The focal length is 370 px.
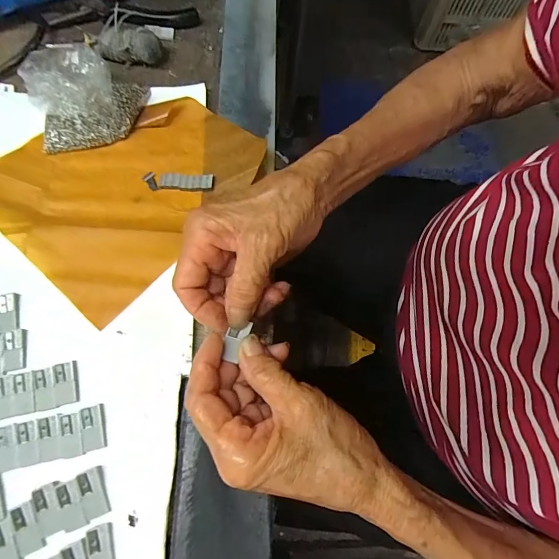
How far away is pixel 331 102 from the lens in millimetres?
1204

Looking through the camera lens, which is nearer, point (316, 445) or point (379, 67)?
point (316, 445)

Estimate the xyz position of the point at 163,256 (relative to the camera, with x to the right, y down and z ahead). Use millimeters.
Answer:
(-88, -17, 280)

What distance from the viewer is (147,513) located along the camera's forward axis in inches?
8.79

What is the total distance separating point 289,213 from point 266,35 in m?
0.273

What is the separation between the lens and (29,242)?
27.6 centimetres

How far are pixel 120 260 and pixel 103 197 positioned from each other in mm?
66

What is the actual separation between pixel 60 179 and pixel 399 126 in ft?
0.912

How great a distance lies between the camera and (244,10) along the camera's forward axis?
38.9 cm

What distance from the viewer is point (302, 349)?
49.9 centimetres

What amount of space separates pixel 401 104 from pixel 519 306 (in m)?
0.166

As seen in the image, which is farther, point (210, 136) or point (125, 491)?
point (210, 136)

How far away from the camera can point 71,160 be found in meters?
0.320

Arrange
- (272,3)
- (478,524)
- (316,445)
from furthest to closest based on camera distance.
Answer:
(272,3)
(478,524)
(316,445)

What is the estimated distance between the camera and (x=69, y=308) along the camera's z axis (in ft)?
0.878

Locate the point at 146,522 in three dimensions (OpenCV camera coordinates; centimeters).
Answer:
(-8.0, 14.5, 22.2)

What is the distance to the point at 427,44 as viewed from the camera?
4.507 ft

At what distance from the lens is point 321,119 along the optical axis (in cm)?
122.7

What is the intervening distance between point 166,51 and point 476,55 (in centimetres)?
28.0

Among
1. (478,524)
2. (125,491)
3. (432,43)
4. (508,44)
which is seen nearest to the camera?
(478,524)

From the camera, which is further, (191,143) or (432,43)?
(432,43)

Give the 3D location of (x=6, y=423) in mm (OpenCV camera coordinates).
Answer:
(-180, 95, 243)

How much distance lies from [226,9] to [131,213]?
252mm
